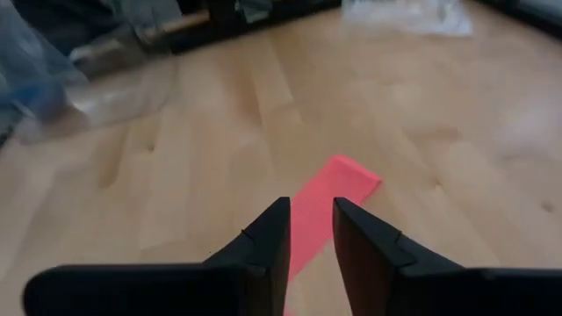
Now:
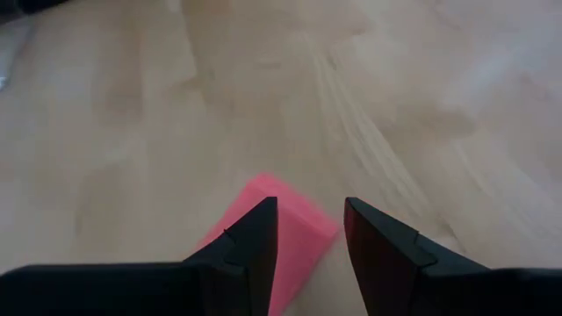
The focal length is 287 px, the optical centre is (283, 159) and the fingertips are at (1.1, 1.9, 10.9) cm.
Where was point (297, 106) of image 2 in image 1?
[357, 122]
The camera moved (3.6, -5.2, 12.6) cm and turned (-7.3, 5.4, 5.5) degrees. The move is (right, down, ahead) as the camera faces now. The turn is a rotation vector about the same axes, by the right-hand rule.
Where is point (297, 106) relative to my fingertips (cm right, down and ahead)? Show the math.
Same point in image 1: (357, 122)
Lens distortion: small
With the camera's turn undone = (357, 122) rotated by (7.3, -5.4, -5.5) degrees = (325, 79)
Shift in x = 325 - 297 = 28 px
Pixels from centre = 325 - 283 = 42 px
Depth = (focal length * move right - pixels from centre * move ahead) / shift = (287 * 3.6 - 42 * 12.6) / 28 = (1033.2 - 529.2) / 28 = 504 / 28 = 18.0 cm
Right of the camera = (x - centre x) * depth / focal length = (297 - 283) * 18.0 / 287 = 0.9 cm
Down from the camera = (y - centre y) * depth / focal length = (106 - 159) * 18.0 / 287 = -3.3 cm
From the fingertips = (right, down, depth) - fingertips = (0.9, -3.3, 18.0) - (1.1, 1.9, 10.9) = (-0.2, -5.2, 7.1) cm
Between the fingers? no
